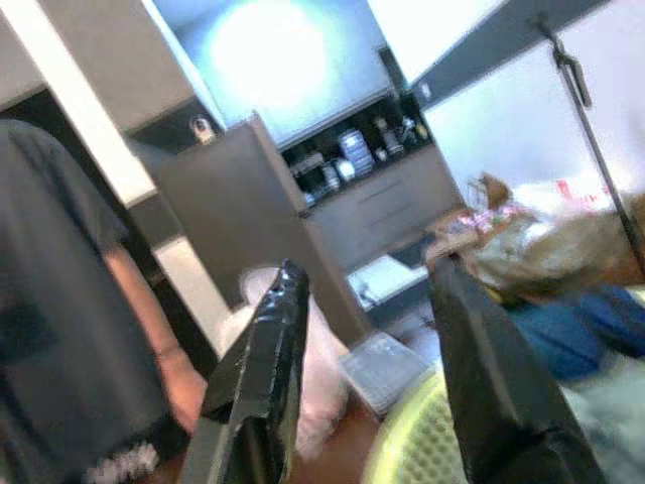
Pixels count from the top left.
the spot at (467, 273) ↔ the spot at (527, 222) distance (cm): 160.1
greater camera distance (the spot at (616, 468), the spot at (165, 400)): spot at (165, 400)
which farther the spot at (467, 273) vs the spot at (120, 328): spot at (120, 328)
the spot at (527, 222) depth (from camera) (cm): 151.9
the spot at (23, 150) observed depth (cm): 68.8
